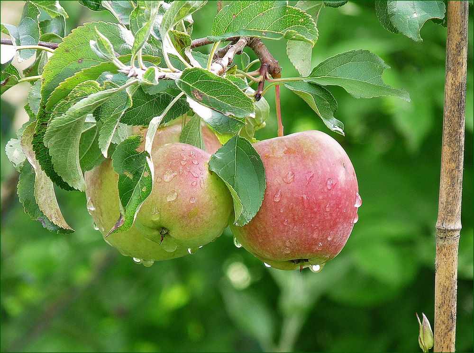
How long would a straight line from the apple cluster at 206,202 to the apple stem at 278,110 be? Round it. -> The Euclidean distance from the apple cluster at 206,202 to the apple stem at 278,110 measures 8 cm.
Find the distance between the apple stem at 278,110 and the camera. Round it. -> The distance from the camera to the apple stem at 278,110 is 46 cm.
how far the red apple at 303,202 from pixel 455,98
Round it. -> The Euclidean distance from the red apple at 303,202 to pixel 455,98 measures 9 cm.
Pixel 455,98 or pixel 180,134: which one is nearer the camera? -> Checking pixel 455,98 against pixel 180,134, the one with less depth is pixel 455,98.
